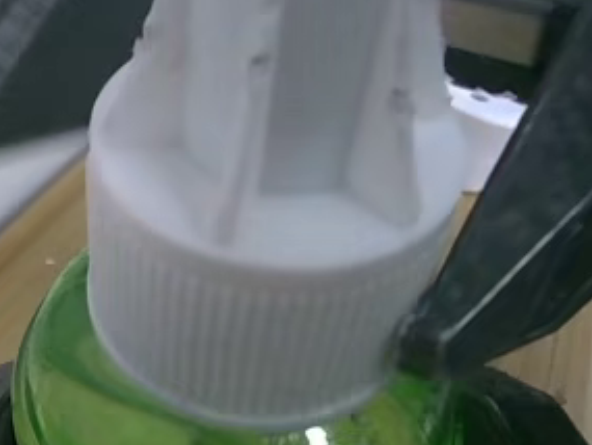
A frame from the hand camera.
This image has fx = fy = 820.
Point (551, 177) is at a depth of 7 cm.
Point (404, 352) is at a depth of 6 cm.
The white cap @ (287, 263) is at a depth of 5 cm.
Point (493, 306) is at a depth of 7 cm.
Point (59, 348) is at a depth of 7 cm.
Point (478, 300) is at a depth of 7 cm.
